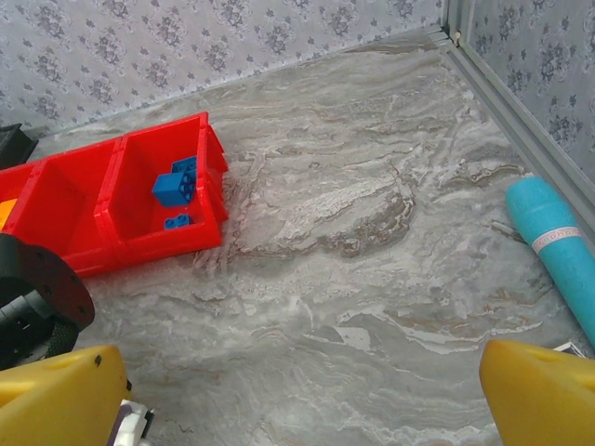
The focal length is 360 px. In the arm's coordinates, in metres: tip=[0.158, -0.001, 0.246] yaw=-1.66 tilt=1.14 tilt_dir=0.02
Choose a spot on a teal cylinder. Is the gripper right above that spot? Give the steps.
Teal cylinder: pixel (553, 242)
Spot straight below the gripper: below the picture
Offset right in the picture ≈ 0.173 m
Offset up in the picture ≈ 0.145 m
Picture right, in the arm's axes = (cos(yaw), sin(yaw)) = (cos(-1.66), sin(-1.66)) = (-0.089, -0.996)
Picture up, in the arm's axes = (-sin(yaw), cos(yaw)) = (0.996, -0.089)
Move = offset right × picture right + offset up × picture up = 0.173 × (-0.089, -0.996) + 0.145 × (0.996, -0.089) = (0.129, -0.185) m
Target = tip + move = (0.158, -0.001) + (0.129, -0.185) = (0.287, -0.186) m
Length of the move = √(0.129² + (-0.185)²) = 0.226 m
Lined up (within 0.02 m)? 0.226 ≥ 0.02, so no
